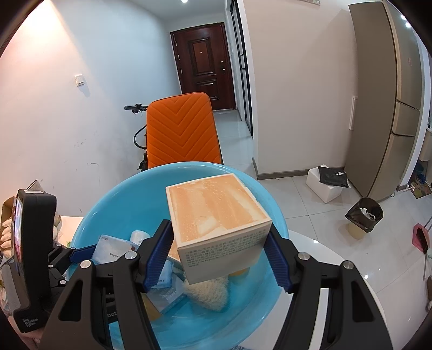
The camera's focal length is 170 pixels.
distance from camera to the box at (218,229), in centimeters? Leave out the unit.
9.0
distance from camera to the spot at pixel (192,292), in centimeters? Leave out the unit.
18.5
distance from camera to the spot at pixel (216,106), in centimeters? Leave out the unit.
368.6
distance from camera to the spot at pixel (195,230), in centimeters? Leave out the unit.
8.9
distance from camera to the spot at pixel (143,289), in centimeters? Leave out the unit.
6.0
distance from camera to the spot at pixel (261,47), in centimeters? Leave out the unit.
86.1
